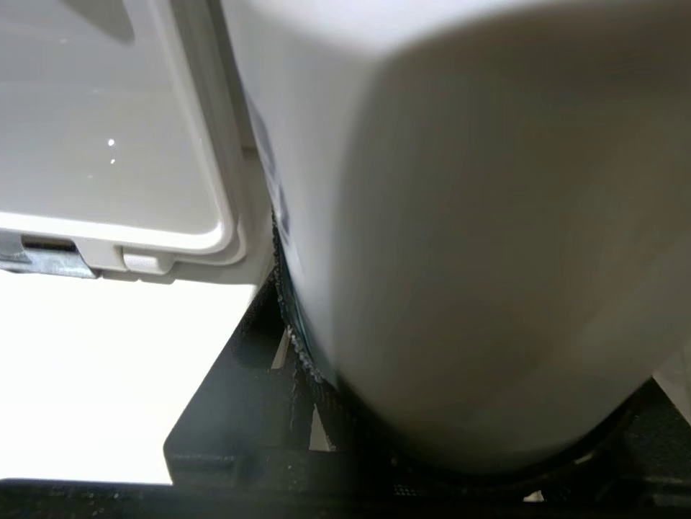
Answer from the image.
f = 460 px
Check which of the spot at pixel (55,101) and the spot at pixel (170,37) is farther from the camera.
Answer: The spot at pixel (55,101)
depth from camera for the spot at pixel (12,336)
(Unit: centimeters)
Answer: 26.5 centimeters
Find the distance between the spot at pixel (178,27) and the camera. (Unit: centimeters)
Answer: 16.5 centimeters
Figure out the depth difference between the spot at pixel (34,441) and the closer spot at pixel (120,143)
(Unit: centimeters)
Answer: 3.2 centimeters
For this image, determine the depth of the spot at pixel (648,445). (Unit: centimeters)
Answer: 7.1 centimeters
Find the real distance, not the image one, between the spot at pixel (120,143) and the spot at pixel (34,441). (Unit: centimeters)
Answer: 15.5 centimeters
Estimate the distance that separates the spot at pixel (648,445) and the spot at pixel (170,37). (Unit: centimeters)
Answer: 18.2 centimeters
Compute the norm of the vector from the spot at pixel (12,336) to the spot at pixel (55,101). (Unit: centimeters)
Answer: 14.3 centimeters
